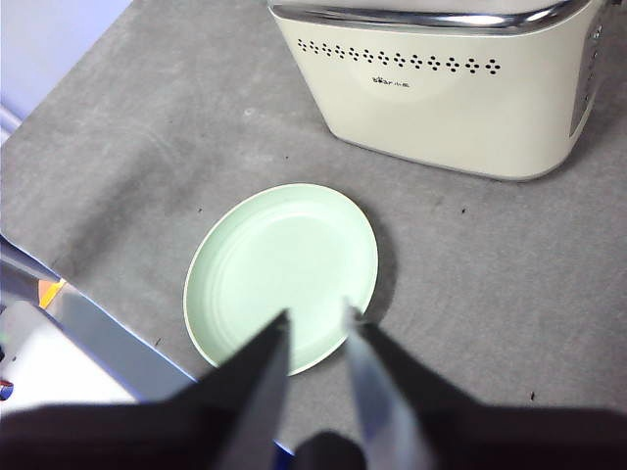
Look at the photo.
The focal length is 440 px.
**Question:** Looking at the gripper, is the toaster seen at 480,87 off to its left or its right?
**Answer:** Right.

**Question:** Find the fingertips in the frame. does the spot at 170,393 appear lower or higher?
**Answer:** Lower.

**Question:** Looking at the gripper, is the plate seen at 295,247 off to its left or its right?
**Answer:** Left.

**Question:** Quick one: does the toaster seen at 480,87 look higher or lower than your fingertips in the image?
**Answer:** Higher.

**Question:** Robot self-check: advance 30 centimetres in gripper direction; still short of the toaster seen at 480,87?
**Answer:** No.

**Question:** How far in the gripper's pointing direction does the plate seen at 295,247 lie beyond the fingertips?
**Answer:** Roughly 29.7 centimetres.

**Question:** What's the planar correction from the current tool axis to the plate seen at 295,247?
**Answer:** Left: 2.6 centimetres / down: 10.3 centimetres.

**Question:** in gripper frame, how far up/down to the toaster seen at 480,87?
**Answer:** Up: 5.6 centimetres.

